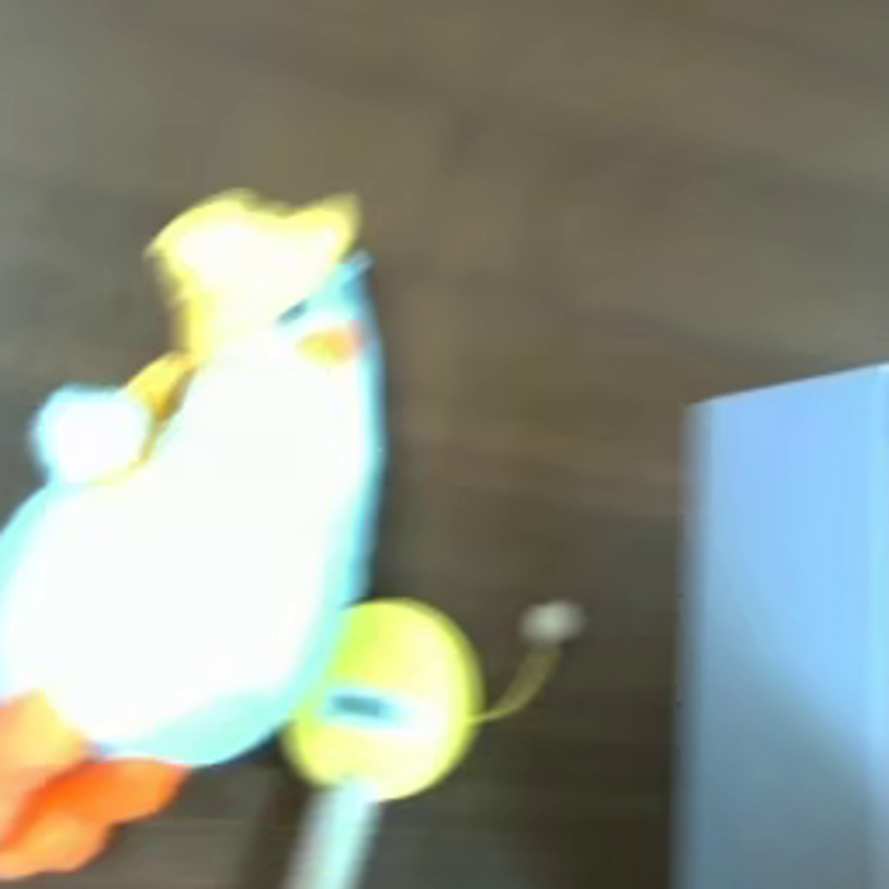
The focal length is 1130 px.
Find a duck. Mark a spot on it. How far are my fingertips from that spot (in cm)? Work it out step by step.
Where the fingertips would meet: at (481, 791), depth ≈ 9.5 cm
Duck: at (168, 578), depth ≈ 22.0 cm
Ahead = object depth − fingertip depth = 22.0 − 9.5 = 12.5 cm
Right of the fingertips ≈ -6.2 cm
Down from the fingertips ≈ 0.3 cm
Distance = √(ahead² + right² + down²) = √(12.5² + (-6.2)² + 0.3²) = 14.0 cm
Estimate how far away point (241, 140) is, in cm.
30.6
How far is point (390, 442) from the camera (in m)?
0.31
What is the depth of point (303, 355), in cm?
25.7
